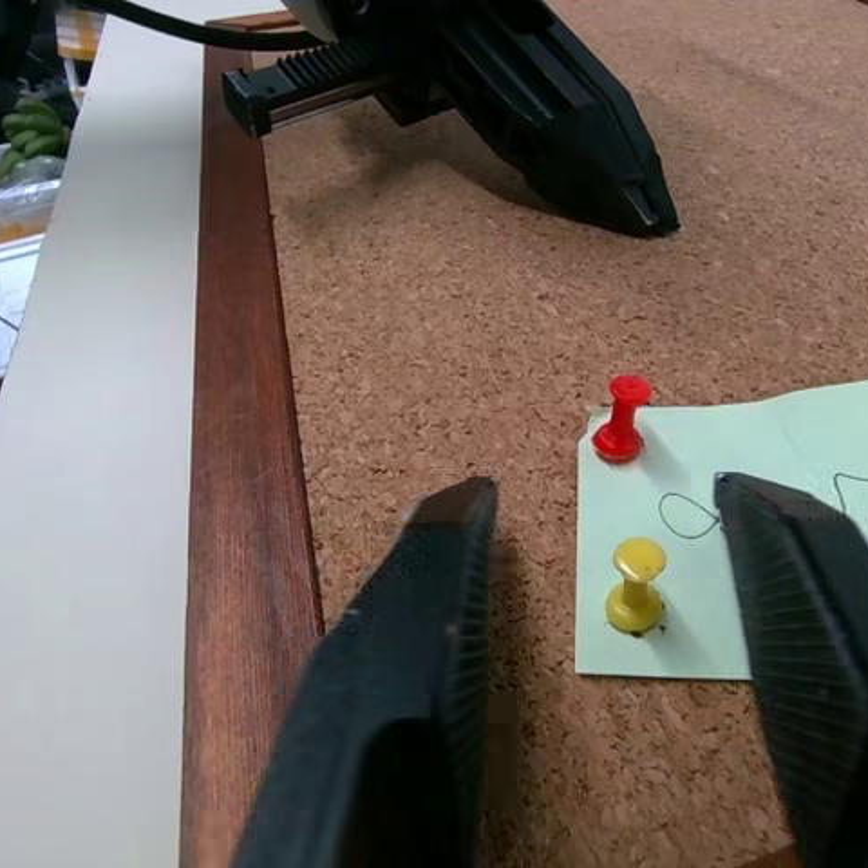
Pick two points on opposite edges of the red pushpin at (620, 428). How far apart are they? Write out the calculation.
True span ~ 1.4 cm
Edge pixels: (614, 461), (630, 376)
Apparent span = sqrt((630 - 614)**2 + (461 - 376)**2) = 86 px
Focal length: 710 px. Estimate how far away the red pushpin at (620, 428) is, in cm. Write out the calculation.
Distance from the camera = focal length * true span / apparent span = 710 * 1.4 / 86 = 11.6 cm
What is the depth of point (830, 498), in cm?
11.0
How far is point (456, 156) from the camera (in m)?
0.21
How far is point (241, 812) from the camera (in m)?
0.08
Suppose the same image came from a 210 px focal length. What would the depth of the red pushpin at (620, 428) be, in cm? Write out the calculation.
Distance from the camera = focal length * true span / apparent span = 210 * 1.4 / 86 = 3.4 cm
